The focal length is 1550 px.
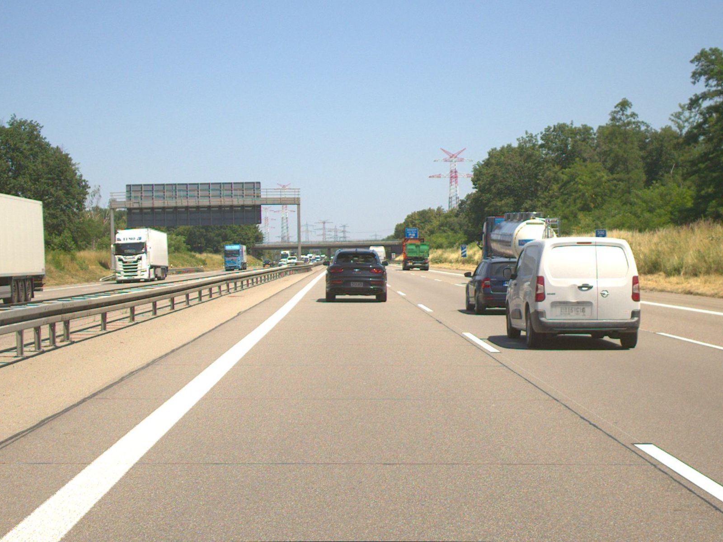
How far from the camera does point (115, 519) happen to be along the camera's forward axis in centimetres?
891

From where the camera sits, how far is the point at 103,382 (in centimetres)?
1811

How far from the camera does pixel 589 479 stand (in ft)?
34.4

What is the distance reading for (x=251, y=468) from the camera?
11000mm

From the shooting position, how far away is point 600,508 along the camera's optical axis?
30.4 ft

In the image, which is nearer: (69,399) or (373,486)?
(373,486)

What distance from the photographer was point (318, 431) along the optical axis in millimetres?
13313

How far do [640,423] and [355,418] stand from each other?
261cm

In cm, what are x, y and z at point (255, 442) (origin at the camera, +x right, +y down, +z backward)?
(-85, 138, -1251)

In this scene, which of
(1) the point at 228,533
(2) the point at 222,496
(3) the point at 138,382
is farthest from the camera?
(3) the point at 138,382

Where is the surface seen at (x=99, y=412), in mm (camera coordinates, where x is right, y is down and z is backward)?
(-2509, 1342, -14819)

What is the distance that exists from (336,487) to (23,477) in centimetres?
218

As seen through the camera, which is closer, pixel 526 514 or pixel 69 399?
pixel 526 514

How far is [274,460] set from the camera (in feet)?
37.2

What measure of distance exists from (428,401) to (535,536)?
7.55 meters

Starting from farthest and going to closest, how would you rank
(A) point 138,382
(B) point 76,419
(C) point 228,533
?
(A) point 138,382 > (B) point 76,419 > (C) point 228,533

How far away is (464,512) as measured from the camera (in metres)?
9.12

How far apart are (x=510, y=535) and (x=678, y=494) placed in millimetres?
1923

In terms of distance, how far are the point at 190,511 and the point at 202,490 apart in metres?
0.85

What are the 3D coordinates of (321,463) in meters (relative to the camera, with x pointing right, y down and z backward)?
(-0.29, 1.39, -11.30)

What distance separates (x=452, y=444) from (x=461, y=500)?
108 inches

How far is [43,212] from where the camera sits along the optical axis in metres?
58.2

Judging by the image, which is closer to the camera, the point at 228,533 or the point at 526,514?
the point at 228,533
